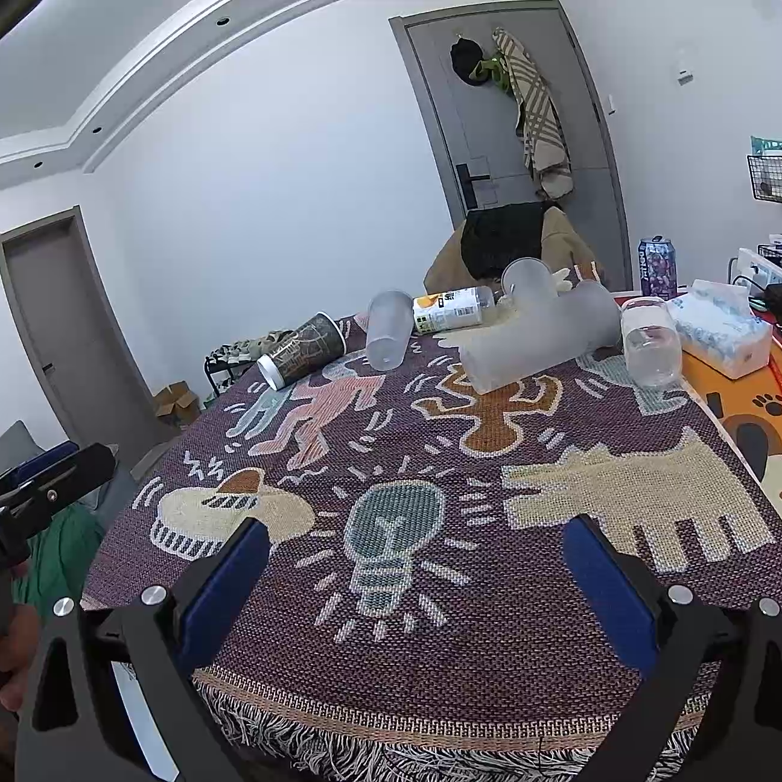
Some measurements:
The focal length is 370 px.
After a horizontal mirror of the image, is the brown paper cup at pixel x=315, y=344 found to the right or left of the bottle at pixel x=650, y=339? right
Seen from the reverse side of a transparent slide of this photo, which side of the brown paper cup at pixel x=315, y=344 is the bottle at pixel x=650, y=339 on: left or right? left
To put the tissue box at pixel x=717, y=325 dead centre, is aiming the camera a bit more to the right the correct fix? yes
